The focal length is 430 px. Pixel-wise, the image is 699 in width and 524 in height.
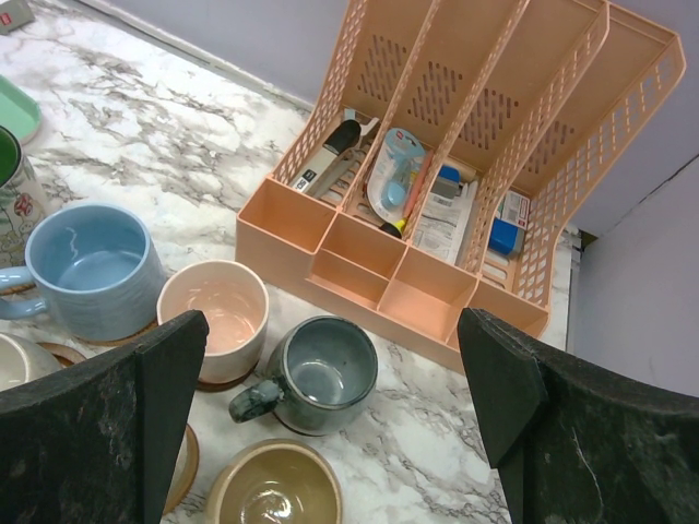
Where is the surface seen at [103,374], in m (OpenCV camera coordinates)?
(-0.051, 0.023, 0.088)

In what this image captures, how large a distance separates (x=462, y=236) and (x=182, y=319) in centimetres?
47.6

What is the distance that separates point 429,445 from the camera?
0.428 m

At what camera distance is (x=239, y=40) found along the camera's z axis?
630mm

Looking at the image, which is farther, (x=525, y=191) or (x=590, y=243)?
(x=590, y=243)

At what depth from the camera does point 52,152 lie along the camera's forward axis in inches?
19.51

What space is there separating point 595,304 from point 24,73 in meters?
0.817

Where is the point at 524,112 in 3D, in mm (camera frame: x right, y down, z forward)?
(225, -196, 554)

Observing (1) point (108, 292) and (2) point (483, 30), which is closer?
(1) point (108, 292)

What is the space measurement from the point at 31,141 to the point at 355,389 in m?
0.468

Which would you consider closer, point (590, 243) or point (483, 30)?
point (483, 30)

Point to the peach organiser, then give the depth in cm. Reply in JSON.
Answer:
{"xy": [459, 163], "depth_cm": 63.5}

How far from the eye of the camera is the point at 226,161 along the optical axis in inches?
21.84

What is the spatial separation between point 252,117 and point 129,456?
1.897 feet

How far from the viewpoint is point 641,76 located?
1.535 feet

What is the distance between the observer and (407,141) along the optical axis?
0.612 metres

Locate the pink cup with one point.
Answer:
[213, 317]

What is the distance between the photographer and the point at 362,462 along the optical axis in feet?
1.325

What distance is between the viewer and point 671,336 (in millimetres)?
443
